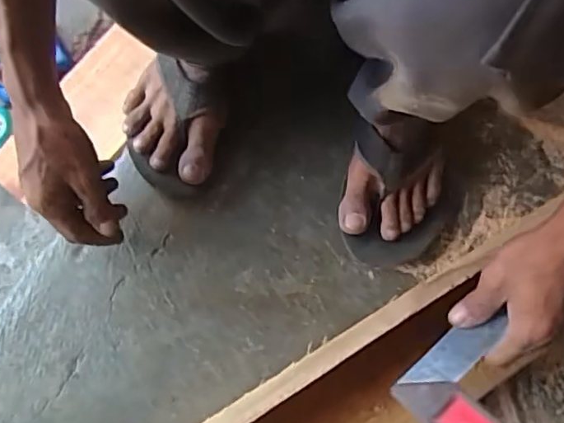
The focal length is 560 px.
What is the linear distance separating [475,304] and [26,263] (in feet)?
1.726

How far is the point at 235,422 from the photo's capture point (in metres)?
0.443

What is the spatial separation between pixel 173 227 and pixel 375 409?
269 mm

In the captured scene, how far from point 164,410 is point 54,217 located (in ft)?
0.689

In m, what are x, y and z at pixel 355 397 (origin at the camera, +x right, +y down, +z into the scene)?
(0.068, 0.178, 0.521)

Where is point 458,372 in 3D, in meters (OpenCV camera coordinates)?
(0.142, 0.132, 0.451)

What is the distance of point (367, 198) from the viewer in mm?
569

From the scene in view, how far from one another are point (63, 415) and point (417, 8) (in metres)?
0.482

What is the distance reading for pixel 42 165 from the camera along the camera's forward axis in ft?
1.478

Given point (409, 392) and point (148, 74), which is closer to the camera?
point (409, 392)

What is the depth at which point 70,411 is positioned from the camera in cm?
51.7

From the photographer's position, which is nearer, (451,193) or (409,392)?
(409,392)

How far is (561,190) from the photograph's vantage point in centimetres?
61.6

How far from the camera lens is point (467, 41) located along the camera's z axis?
0.208 metres

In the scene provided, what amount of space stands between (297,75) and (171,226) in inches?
8.16

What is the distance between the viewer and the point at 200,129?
56.7cm

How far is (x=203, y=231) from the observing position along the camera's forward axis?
580mm

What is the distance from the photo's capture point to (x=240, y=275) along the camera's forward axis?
567 millimetres

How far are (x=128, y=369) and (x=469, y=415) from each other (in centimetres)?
31.5

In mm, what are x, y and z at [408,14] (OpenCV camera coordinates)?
(46, -71, 211)
